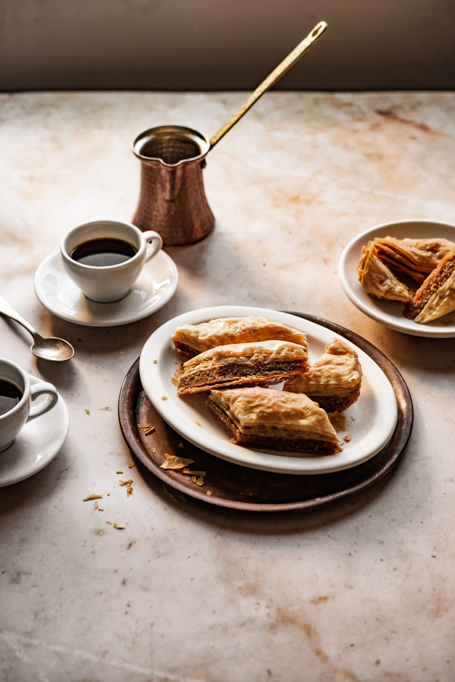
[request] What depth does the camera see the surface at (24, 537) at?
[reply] 21.3in.
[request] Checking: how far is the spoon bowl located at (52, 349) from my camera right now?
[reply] 25.8in.
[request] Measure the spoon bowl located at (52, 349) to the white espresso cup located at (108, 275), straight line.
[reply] 3.1in.
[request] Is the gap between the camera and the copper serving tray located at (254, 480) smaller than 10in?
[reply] No.
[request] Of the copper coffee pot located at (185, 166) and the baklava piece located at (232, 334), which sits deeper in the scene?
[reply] The copper coffee pot.
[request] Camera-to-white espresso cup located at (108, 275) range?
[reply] 25.6in.
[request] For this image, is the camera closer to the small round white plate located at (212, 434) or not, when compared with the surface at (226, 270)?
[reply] Yes.
